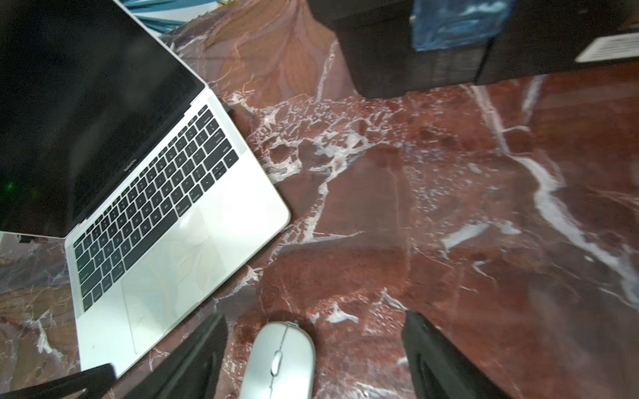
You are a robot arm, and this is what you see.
Prompt: I need the approach-axis distance from the fingertips to the laptop.
Response: 8.9 inches

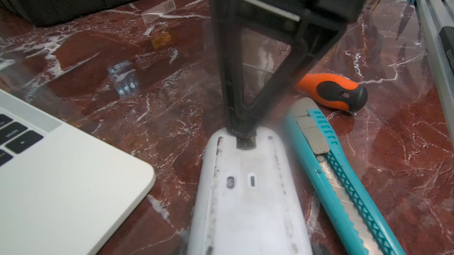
Prompt: I need the approach-axis distance from the fingertips to the orange screwdriver.
Response: 4.4 inches

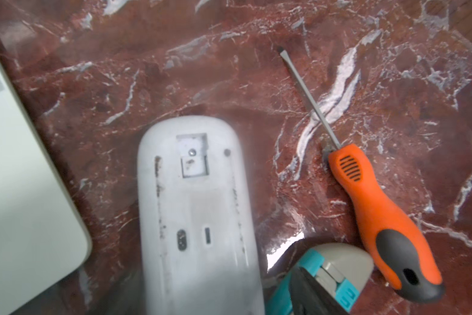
Prompt: I need the approach-axis distance from the fingertips to the orange screwdriver.
Response: 0.4 inches

